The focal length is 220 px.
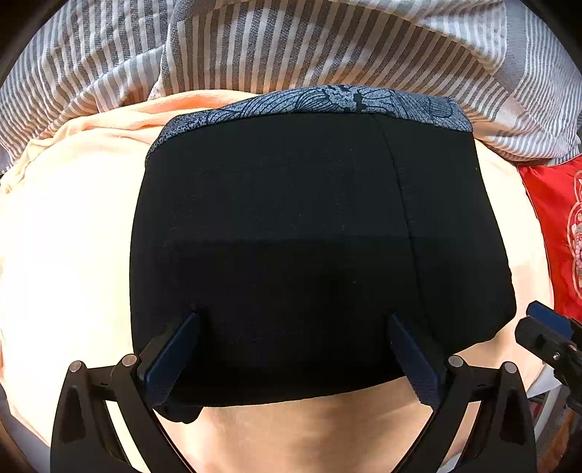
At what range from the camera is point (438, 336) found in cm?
9.6

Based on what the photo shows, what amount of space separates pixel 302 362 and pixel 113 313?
0.548ft

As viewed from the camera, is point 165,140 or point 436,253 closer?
point 436,253

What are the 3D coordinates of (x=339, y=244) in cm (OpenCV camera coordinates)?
(2.3, -0.1, 10.8)

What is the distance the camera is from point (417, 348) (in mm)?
71

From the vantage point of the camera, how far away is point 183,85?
16.8cm

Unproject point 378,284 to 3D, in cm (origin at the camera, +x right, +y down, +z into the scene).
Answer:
(4.2, 1.8, 10.3)

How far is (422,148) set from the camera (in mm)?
121

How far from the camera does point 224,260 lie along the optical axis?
108 millimetres

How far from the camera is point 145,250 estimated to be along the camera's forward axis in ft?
0.370

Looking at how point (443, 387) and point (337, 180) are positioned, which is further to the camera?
point (337, 180)

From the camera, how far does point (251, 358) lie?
96mm

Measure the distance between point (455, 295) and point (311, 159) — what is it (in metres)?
0.114

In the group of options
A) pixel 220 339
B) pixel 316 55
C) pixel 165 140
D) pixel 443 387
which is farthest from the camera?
pixel 316 55

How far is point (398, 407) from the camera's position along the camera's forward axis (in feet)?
0.479

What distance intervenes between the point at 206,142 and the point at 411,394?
0.858ft

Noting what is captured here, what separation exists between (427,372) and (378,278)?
53mm
